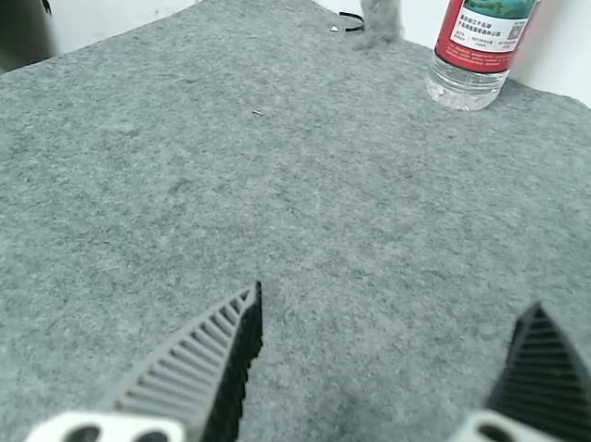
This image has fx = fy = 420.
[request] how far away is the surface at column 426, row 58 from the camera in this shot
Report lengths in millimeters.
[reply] It's 406 mm away.
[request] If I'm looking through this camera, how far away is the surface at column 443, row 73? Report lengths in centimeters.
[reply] About 34.3 cm.
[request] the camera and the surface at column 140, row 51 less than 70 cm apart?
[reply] yep
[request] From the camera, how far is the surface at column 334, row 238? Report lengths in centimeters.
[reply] Looks like 24.8 cm.
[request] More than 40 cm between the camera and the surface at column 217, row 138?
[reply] nope
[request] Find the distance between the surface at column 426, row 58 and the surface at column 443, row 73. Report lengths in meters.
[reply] Approximately 0.074 m.
